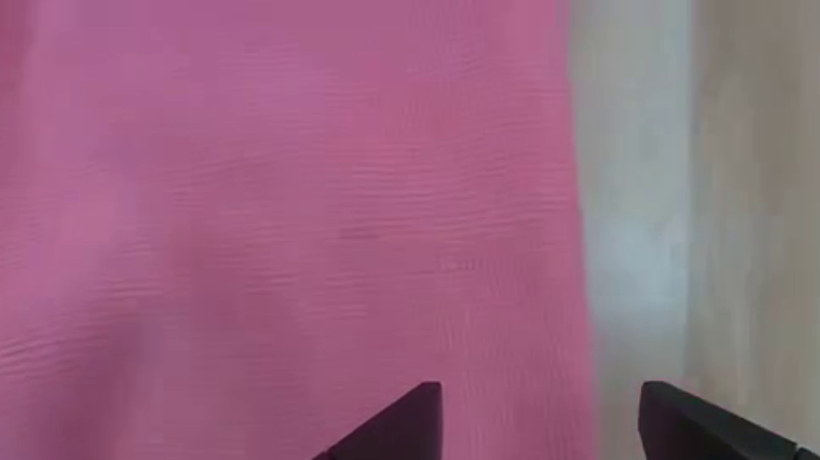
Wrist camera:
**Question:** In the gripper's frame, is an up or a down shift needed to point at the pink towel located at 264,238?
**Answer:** Move the gripper up.

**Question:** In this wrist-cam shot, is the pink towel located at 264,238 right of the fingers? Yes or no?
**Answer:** No.

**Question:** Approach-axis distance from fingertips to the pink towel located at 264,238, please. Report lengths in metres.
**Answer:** Something like 0.041 m.

